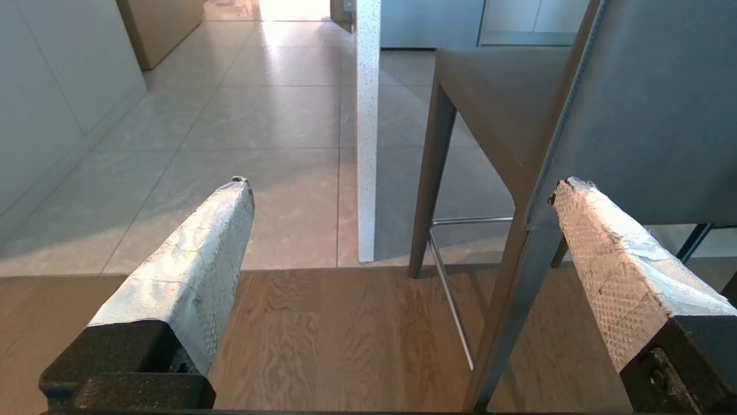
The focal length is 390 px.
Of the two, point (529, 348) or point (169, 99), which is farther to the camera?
point (169, 99)

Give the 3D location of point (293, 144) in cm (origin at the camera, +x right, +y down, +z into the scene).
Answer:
(-28.2, -23.8, 149.8)

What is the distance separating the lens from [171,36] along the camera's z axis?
2.299 m

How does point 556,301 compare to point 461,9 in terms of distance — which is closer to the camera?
point 556,301

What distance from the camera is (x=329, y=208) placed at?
1209 millimetres

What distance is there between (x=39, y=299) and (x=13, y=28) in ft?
2.600

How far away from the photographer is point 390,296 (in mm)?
959

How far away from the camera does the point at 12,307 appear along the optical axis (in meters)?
0.925

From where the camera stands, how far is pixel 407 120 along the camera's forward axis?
166.3 cm

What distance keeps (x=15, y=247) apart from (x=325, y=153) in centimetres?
94.8

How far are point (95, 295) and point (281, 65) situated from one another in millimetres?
1561

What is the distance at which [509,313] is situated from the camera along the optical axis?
448 mm

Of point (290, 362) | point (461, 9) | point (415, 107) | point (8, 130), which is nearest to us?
point (290, 362)

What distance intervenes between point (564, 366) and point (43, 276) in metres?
1.271

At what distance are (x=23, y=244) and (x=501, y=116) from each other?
1.283 meters

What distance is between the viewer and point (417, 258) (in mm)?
955

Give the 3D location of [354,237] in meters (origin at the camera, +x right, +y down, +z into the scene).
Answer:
(-0.038, 0.087, 1.112)

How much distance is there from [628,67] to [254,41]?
8.353 feet

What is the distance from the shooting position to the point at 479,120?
1.559 feet

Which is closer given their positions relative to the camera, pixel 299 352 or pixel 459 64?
pixel 459 64

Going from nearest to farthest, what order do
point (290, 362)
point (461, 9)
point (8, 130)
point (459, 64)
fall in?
point (459, 64)
point (290, 362)
point (8, 130)
point (461, 9)

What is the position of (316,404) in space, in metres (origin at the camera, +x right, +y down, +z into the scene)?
(-0.103, 0.389, 0.765)

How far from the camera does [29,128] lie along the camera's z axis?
117.4cm
